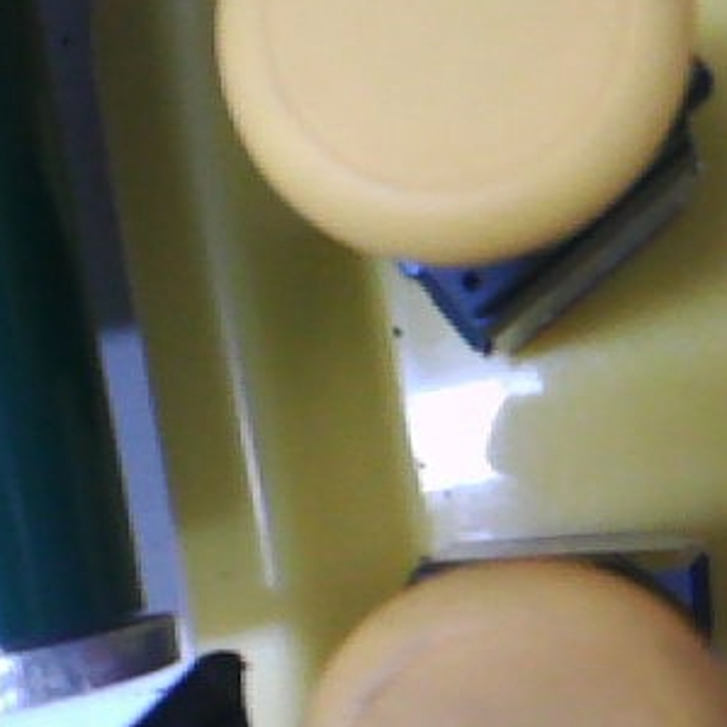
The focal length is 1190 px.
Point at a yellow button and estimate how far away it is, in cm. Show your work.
Pixel: (458, 27)
Edge pixels: (217, 58), (689, 58)
Apparent span = 689 - 217 = 472 px
Actual span ≈ 3.9 cm
Depth = focal length × actual span / apparent span = 1190 × 3.9 / 472 = 9.8 cm
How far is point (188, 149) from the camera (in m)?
0.144
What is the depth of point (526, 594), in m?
0.098
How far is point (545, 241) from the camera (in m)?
0.101
